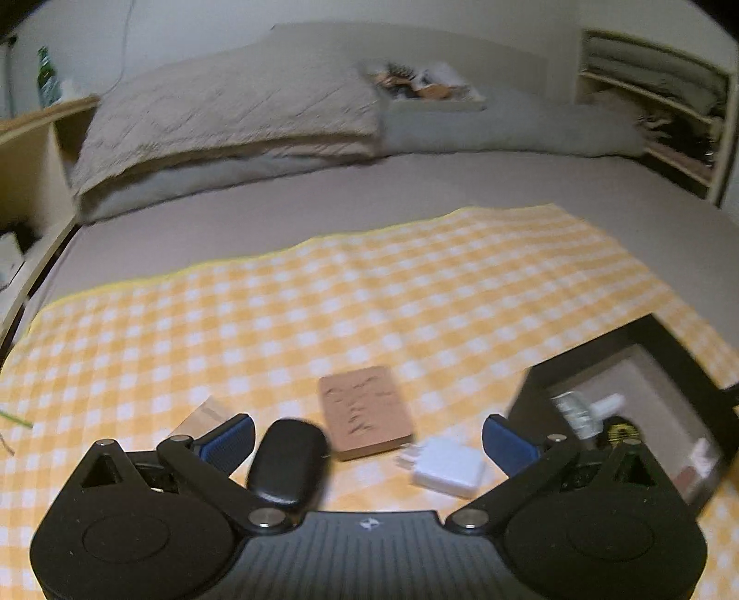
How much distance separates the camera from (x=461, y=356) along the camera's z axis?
332 mm

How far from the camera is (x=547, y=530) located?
0.052 m

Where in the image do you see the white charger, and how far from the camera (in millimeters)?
(446, 466), 226 millimeters

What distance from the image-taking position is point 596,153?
958 mm

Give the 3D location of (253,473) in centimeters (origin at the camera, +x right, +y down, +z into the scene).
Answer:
(-7.8, 9.2, 21.2)

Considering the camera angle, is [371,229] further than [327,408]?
Yes

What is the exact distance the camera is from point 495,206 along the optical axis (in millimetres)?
588

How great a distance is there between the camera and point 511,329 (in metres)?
0.355

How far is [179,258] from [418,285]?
13.83 inches

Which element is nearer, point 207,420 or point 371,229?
point 207,420

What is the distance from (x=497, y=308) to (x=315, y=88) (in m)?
0.609

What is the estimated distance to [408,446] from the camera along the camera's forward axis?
261 mm

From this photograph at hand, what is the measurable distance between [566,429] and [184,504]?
0.719ft

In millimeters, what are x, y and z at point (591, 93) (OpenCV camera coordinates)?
(1114, -1214, 1119)

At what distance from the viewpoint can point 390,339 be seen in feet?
1.148

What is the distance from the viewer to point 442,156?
2.684 feet

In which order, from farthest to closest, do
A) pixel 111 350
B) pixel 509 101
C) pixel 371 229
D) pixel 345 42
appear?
pixel 509 101 > pixel 345 42 > pixel 371 229 > pixel 111 350

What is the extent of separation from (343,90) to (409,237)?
43.1cm
